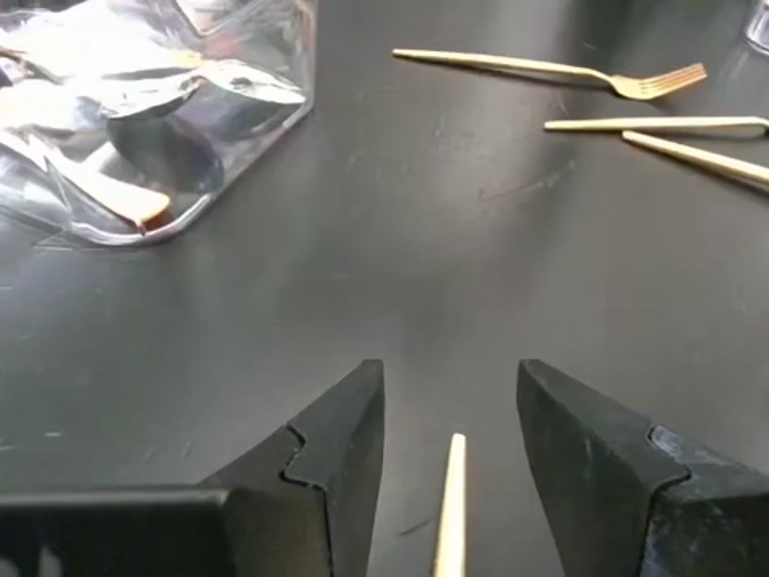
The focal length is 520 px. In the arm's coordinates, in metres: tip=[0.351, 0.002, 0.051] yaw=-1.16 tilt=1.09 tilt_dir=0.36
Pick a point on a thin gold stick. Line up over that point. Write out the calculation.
Thin gold stick: at (450, 505)
Spot straight below the gripper: (426, 484)
Offset right in the image ~ 0.006 m
Offset up in the image ~ -0.006 m
Image right, in the arm's axes = (cos(yaw), sin(yaw)) = (cos(-1.16), sin(-1.16)) = (0.399, -0.917)
Image up, in the arm's axes = (-sin(yaw), cos(yaw)) = (0.917, 0.399)
Move = offset right * image right + offset up * image up = 0.006 * (0.399, -0.917) + (-0.006) * (0.917, 0.399) = (-0.003, -0.008) m
New position = tip + move = (0.351, 0.002) + (-0.003, -0.008) = (0.348, -0.006) m
Distance to move = sqrt((-0.003)**2 + (-0.008)**2) = 0.009 m
Lined up before the move (within 0.02 m)? 0.009 < 0.02, so yes
